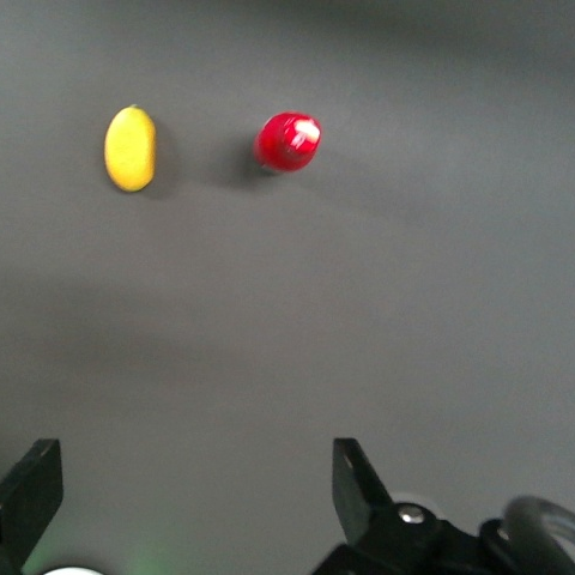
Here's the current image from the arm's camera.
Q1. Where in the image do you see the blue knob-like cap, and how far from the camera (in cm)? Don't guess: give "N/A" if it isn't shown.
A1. N/A

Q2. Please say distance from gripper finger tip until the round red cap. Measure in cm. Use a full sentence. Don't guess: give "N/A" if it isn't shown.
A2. The distance separating the round red cap from the fingertips is 25.1 centimetres.

